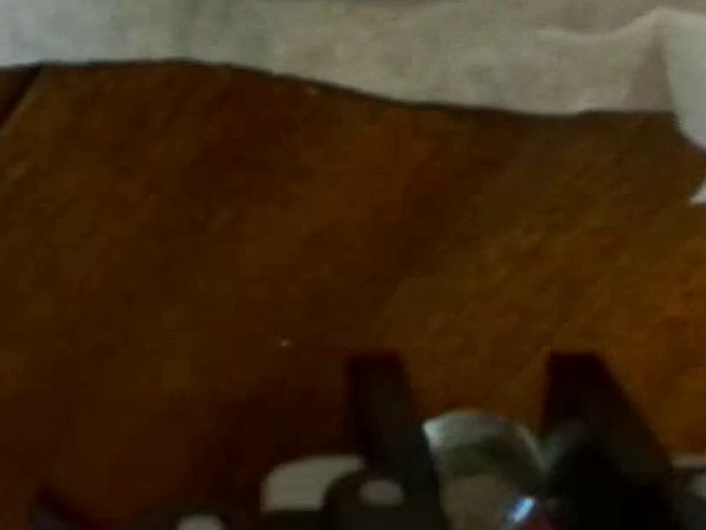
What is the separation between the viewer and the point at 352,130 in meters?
0.210

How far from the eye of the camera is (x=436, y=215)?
0.218 m

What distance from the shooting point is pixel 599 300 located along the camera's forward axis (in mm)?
228

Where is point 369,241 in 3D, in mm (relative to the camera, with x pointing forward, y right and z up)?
(218, 2, 4)

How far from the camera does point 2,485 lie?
226 millimetres

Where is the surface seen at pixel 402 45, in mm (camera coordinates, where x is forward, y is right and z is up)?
(202, 7, 35)

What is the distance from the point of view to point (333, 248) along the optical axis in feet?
0.713

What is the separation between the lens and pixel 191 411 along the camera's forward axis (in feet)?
0.738

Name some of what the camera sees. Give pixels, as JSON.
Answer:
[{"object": "small clear glass bead", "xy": [488, 473]}]

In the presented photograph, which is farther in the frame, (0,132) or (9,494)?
(9,494)

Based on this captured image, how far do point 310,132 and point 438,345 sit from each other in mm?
46

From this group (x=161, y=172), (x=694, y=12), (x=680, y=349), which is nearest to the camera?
(x=694, y=12)

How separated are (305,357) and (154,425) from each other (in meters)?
0.030

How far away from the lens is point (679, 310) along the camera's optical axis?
0.231 m

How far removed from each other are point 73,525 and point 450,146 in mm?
96

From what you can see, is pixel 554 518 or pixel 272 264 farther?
pixel 272 264

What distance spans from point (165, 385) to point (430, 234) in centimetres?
5.3

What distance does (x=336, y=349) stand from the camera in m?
0.224
